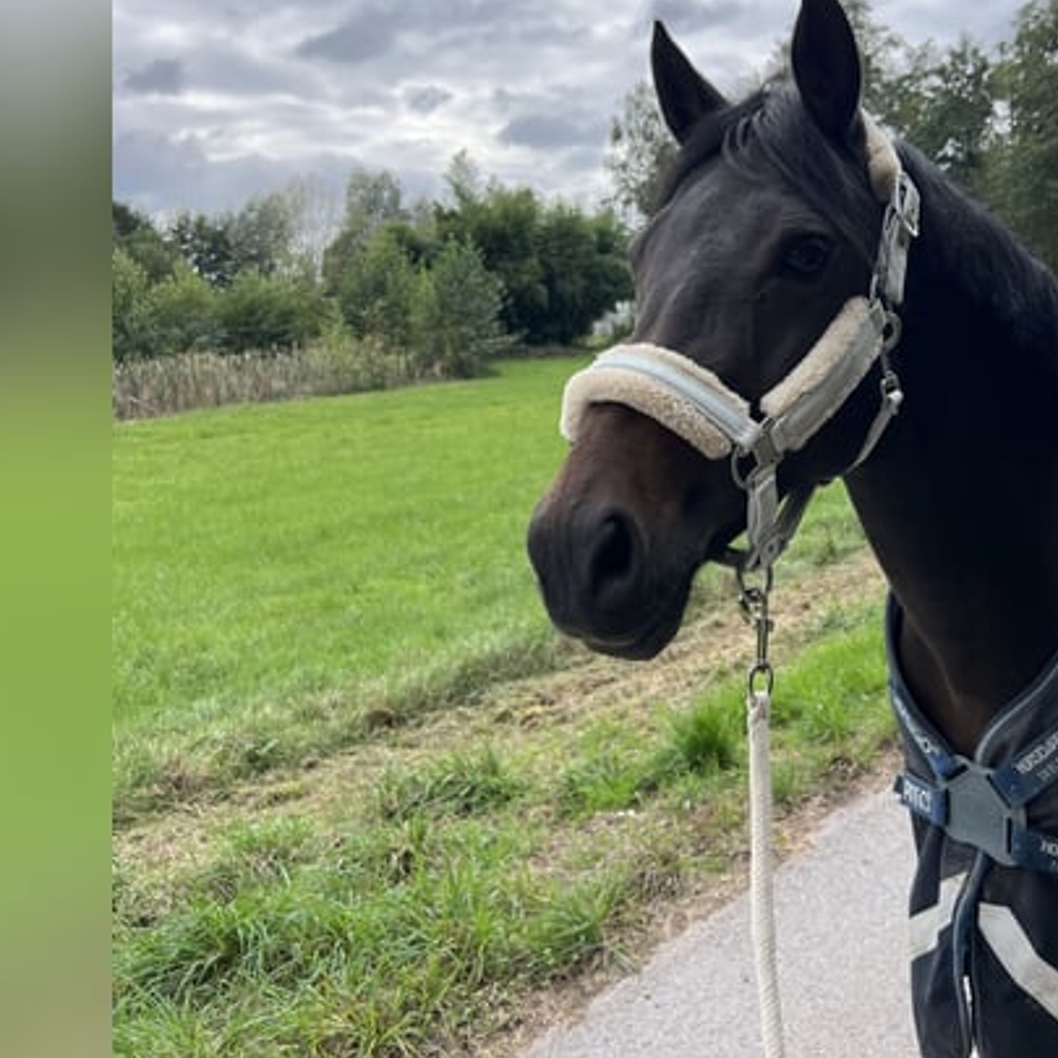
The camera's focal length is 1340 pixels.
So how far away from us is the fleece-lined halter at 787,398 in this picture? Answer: ~1373 millimeters.
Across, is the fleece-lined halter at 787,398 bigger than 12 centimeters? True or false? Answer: True.
